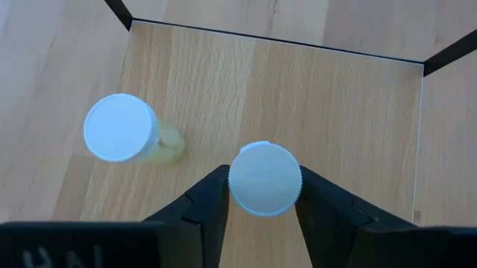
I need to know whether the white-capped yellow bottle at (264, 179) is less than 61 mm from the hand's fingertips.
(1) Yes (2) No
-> (1) Yes
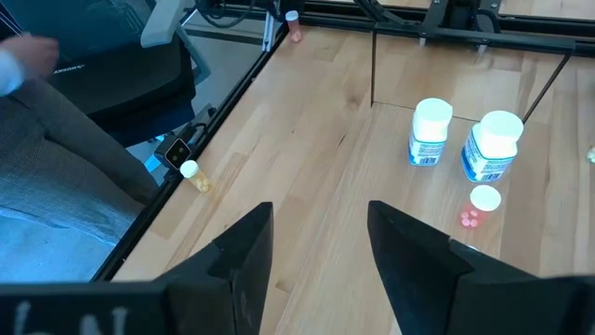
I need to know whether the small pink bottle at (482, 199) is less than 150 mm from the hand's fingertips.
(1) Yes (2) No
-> (2) No
